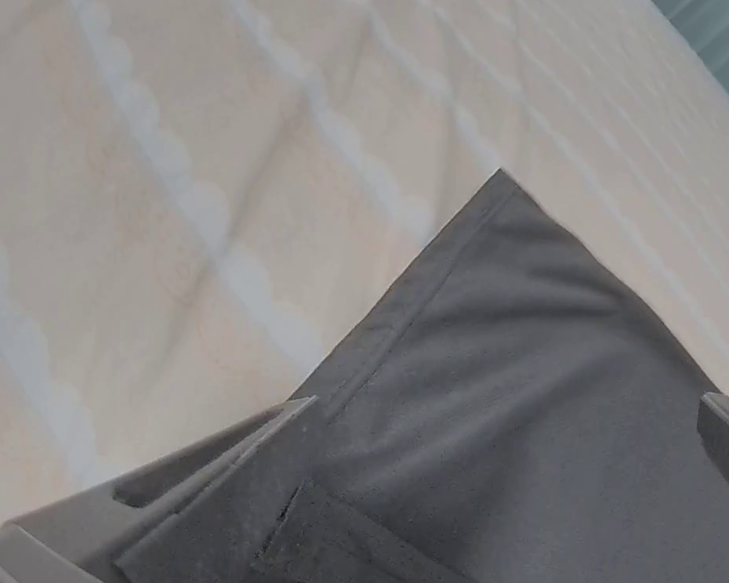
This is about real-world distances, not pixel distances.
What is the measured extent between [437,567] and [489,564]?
0.02 m

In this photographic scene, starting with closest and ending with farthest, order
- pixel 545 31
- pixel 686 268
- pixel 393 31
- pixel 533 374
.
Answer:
pixel 533 374 → pixel 393 31 → pixel 686 268 → pixel 545 31

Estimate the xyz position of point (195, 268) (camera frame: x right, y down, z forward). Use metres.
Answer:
(-0.061, -0.007, 0.150)

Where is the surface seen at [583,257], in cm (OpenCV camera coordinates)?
(12.5, -1.7, 21.3)

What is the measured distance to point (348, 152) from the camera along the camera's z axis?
0.623ft

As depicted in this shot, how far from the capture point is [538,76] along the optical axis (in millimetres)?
286

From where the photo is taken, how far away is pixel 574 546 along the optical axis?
154 millimetres

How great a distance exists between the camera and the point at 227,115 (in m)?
0.17

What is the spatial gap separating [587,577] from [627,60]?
57.2 cm

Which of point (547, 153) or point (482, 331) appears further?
point (547, 153)

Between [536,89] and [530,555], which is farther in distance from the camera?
[536,89]

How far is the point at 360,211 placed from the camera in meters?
0.18

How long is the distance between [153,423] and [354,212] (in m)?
0.11

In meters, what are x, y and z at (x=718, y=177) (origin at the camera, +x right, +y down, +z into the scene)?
(0.472, -0.141, 0.396)

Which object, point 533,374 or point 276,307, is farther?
point 533,374

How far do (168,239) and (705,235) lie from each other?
0.44m

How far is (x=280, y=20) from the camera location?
200 millimetres

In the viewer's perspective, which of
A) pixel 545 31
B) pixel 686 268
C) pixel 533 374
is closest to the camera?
pixel 533 374

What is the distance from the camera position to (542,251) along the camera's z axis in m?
0.20

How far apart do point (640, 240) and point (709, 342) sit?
10.6 centimetres

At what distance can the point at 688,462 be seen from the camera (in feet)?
0.62

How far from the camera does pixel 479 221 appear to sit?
0.645ft

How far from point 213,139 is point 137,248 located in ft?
0.18
